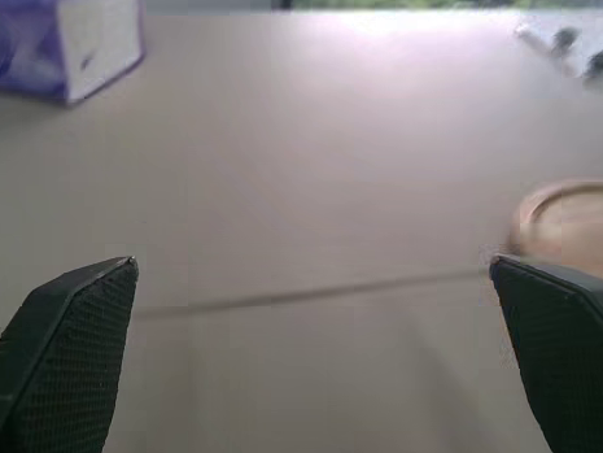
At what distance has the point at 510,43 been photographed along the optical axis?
52.6 cm

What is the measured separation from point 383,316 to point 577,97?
32.8cm

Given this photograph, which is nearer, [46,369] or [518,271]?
[46,369]

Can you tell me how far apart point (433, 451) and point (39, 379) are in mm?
107

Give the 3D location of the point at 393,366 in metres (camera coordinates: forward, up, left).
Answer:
(0.167, -0.046, -0.030)

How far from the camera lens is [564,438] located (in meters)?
0.077

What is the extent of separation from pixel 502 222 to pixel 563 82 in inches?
10.13

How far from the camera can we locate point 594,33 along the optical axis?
1.567 feet

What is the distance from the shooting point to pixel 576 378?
7.5cm

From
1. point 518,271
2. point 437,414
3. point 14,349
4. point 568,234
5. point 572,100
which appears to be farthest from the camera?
point 572,100

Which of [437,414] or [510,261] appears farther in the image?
[437,414]

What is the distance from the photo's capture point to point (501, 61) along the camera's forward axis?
19.03 inches

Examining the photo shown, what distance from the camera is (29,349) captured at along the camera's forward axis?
0.204ft

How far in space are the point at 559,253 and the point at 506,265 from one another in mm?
151

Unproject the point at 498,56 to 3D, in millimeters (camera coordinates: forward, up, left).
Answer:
(496, 160, -185)

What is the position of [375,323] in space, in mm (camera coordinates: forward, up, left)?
(186, -35, -27)

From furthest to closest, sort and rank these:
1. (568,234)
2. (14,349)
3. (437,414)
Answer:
(568,234)
(437,414)
(14,349)

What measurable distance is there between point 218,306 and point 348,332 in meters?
0.048

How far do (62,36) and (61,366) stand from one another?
0.288 meters

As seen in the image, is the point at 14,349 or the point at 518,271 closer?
the point at 14,349

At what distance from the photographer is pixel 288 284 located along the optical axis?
0.201m

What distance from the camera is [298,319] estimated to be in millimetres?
185

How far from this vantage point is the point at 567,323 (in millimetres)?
78
